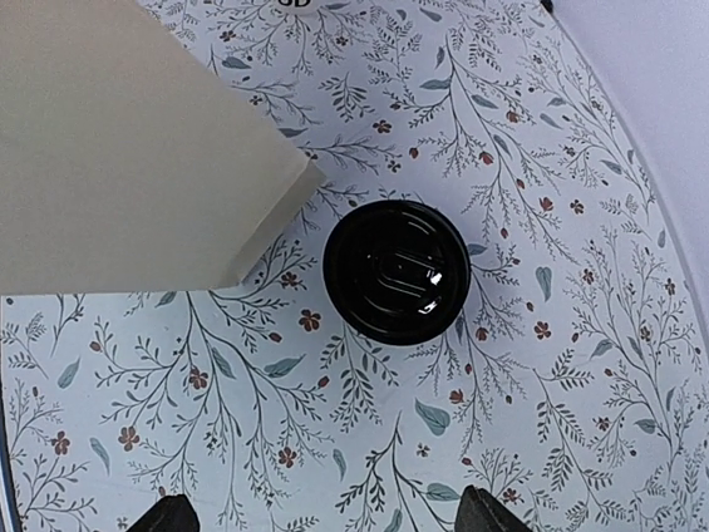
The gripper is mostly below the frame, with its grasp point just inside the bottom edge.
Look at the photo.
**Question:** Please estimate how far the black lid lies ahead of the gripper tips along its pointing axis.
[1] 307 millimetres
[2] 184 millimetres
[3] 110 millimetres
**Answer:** 2

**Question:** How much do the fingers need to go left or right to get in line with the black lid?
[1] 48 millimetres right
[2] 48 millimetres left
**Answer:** 1

